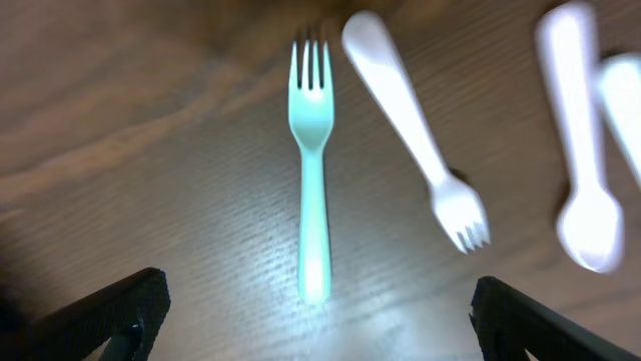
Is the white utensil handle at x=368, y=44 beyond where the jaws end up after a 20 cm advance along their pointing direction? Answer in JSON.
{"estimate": false}

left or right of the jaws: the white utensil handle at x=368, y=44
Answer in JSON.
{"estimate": "right"}

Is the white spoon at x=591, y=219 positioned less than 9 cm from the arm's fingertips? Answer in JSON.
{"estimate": false}

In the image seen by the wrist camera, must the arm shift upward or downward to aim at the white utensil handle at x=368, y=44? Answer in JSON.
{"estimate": "up"}

